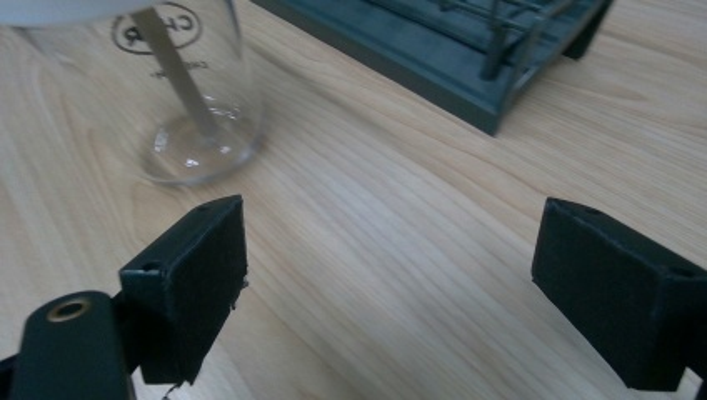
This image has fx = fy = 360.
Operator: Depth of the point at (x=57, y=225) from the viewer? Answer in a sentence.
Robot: Measured from the camera, the point at (x=57, y=225) is 16.4 centimetres away.
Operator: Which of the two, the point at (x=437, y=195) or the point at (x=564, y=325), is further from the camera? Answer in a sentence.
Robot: Comparing the point at (x=564, y=325) and the point at (x=437, y=195), the more distant object is the point at (x=437, y=195).
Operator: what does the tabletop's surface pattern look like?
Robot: It has a light wood-grain pattern with fine streaks.
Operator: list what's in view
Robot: clear glass vessel, dark rack, gripper jaws, tabletop
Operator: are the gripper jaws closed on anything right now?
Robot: No, the jaws are open with nothing between them.
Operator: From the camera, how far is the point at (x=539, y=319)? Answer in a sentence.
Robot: The distance from the camera to the point at (x=539, y=319) is 12.9 centimetres.
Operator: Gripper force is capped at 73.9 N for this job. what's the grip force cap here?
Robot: The grip force is capped at 73.9 N.
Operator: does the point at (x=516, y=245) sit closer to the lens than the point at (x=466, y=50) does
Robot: Yep.
